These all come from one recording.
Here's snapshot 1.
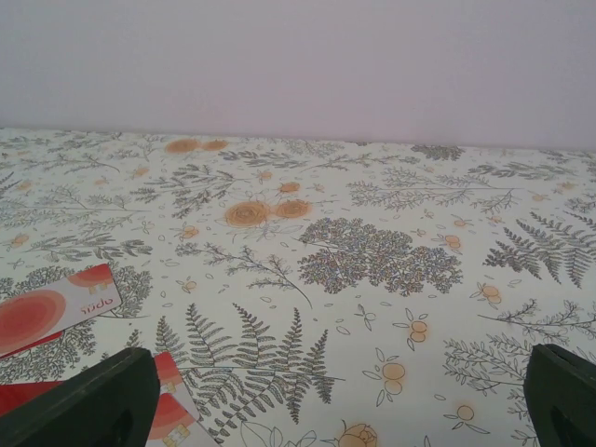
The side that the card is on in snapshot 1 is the left.
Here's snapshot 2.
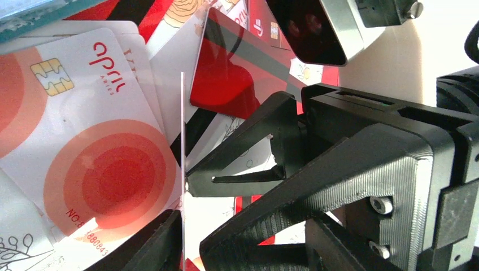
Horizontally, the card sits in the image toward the left.
